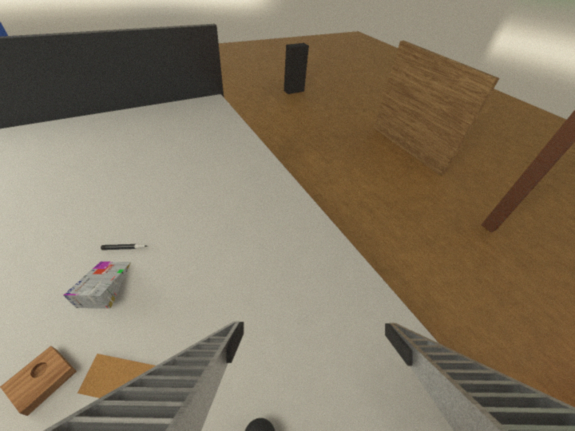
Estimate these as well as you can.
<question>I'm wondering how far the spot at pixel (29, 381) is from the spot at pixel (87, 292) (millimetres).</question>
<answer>131</answer>
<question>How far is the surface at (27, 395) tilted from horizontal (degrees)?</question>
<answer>0</answer>
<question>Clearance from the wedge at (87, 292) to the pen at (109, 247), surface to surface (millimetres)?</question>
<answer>26</answer>
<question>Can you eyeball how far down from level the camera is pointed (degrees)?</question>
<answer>46</answer>
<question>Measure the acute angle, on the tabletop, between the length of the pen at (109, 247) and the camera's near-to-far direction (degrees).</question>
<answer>81</answer>
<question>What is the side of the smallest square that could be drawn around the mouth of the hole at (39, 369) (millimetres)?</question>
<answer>21</answer>
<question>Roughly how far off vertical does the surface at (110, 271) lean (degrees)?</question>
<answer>65</answer>
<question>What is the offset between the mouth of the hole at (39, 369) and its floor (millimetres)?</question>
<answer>8</answer>
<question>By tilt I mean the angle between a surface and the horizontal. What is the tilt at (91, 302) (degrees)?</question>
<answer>90</answer>
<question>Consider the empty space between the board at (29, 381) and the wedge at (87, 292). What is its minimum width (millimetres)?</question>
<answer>69</answer>
